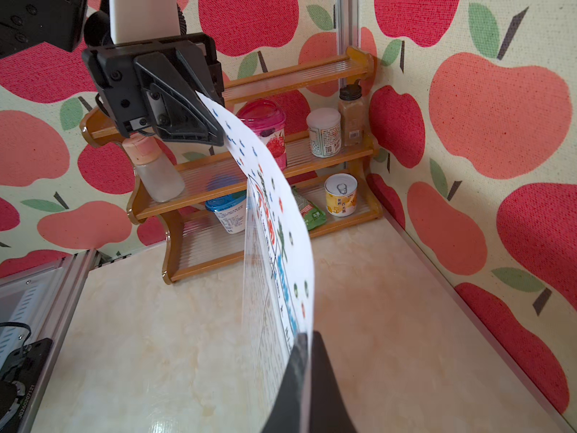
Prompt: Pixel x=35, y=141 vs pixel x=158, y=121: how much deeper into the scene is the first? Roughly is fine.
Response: Pixel x=35, y=141 is farther by 305 millimeters.

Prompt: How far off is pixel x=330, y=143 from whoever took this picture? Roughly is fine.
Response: Around 481 millimeters.

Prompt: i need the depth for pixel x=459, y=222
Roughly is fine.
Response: Roughly 384 millimeters.

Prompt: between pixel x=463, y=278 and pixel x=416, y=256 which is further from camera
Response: Pixel x=416, y=256 is deeper.

